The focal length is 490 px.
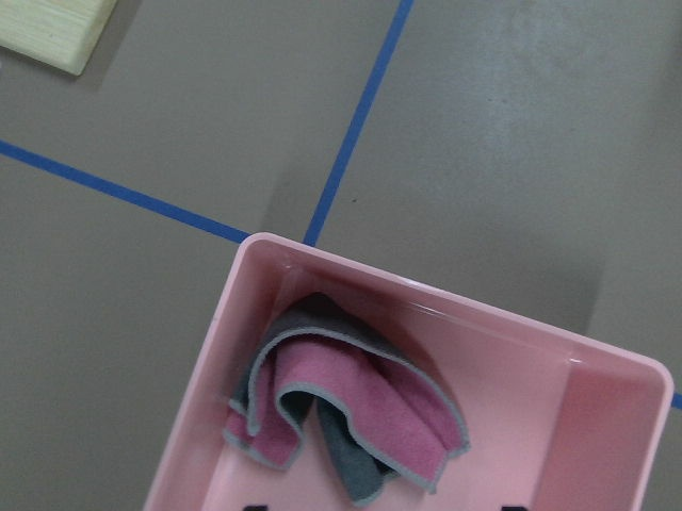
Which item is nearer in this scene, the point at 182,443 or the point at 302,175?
the point at 182,443

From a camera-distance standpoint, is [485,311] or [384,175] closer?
[485,311]

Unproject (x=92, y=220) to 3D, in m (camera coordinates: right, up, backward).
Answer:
(-0.200, 0.026, -0.394)

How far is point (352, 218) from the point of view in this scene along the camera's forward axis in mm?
381

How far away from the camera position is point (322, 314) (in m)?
0.343

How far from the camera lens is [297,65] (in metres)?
0.397

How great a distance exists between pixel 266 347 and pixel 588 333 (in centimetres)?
23.4

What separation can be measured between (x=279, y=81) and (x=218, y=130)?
0.063 m

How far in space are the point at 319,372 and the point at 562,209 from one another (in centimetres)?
22.0

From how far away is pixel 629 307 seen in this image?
36.2 centimetres

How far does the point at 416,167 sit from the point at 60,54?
11.77 inches

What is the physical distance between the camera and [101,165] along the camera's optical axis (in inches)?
15.69

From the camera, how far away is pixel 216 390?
30.3 cm

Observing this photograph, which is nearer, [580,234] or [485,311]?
[485,311]

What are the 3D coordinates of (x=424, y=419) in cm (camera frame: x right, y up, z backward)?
(5.7, -11.6, -34.3)

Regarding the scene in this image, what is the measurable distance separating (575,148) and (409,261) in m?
0.154

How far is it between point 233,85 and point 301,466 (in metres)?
0.299

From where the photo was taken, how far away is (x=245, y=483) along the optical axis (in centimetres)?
35.6

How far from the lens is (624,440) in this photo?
0.909 feet

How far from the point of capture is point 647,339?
0.359 m

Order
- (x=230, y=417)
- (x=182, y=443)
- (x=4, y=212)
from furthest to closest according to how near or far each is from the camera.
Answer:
(x=4, y=212) → (x=230, y=417) → (x=182, y=443)

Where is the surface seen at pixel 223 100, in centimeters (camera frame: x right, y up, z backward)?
(-9.6, 12.4, -39.8)

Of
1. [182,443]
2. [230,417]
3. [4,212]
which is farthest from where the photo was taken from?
[4,212]
